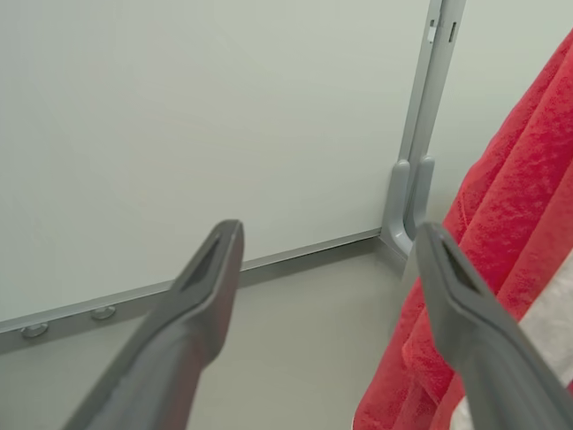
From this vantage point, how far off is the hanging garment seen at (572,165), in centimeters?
17.7

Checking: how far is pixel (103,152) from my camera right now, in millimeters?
579

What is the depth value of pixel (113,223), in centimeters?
63.5

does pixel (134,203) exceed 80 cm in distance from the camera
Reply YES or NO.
NO

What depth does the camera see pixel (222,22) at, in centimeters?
56.3

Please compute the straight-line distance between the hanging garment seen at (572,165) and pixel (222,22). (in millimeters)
494

